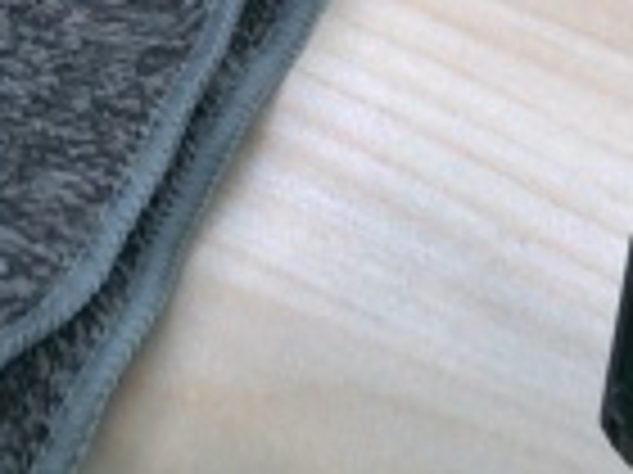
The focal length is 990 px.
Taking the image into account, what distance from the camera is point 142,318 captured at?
14.1cm

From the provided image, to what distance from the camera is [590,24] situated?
17.7cm

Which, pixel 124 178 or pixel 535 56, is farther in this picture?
pixel 535 56

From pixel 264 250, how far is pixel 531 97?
51 millimetres

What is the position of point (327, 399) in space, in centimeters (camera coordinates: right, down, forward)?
(0.1, 2.4, 15.0)

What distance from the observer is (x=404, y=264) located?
0.521 feet

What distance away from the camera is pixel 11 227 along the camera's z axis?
137mm

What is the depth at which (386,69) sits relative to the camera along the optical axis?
0.562 feet

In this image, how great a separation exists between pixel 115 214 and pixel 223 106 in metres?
0.03

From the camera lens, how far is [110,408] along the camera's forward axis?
0.480 ft

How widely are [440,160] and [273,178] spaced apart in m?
0.03

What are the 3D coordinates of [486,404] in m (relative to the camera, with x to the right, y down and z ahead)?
(0.024, 0.024, 0.152)

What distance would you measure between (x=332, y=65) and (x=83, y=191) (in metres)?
0.05

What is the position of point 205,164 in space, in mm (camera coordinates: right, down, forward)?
(-17, -11, 151)

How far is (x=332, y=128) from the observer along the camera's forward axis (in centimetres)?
16.7

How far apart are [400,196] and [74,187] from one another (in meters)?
0.05

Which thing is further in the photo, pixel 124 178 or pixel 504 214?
pixel 504 214

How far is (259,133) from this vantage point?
16.5 centimetres

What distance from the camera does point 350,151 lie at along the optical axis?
16.5 cm
